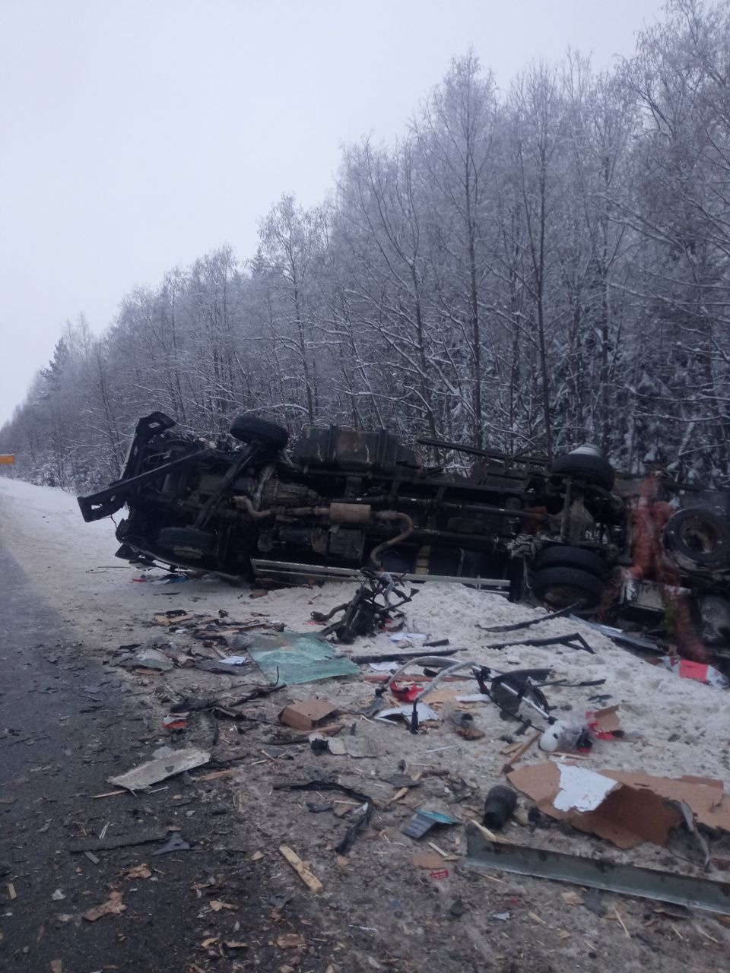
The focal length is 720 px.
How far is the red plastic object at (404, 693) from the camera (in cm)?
553.9
